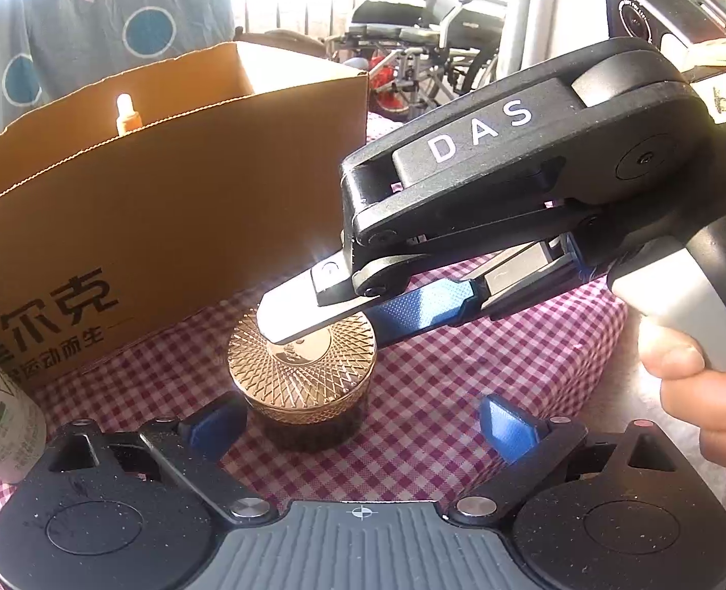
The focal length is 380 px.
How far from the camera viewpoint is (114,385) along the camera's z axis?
0.515 feet

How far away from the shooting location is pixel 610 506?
0.168 ft

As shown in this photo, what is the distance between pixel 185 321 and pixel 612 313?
0.25m

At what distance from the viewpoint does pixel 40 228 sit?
108 mm

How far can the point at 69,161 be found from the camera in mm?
103

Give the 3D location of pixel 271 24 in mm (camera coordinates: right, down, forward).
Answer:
(-390, -1159, 1308)

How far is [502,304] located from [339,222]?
0.11 m

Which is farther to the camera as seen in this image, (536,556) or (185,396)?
(185,396)

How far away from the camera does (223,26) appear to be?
45.49 inches

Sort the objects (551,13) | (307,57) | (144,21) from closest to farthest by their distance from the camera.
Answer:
(307,57), (551,13), (144,21)

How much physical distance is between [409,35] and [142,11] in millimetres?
957

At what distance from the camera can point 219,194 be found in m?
0.15

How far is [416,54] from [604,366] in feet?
3.46

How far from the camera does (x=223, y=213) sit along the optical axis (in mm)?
162

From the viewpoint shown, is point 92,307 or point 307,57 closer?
point 92,307

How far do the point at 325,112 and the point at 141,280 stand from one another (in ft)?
0.37

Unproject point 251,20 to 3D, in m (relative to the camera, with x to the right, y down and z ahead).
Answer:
(-0.460, -1.140, 1.244)

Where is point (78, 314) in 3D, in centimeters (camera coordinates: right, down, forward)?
(-13.2, 0.8, 14.2)

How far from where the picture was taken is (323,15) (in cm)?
140.8

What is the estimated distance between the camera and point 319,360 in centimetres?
12.5

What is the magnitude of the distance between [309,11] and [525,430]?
72.21 inches

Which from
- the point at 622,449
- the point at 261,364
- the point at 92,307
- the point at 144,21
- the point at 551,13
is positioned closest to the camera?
the point at 622,449
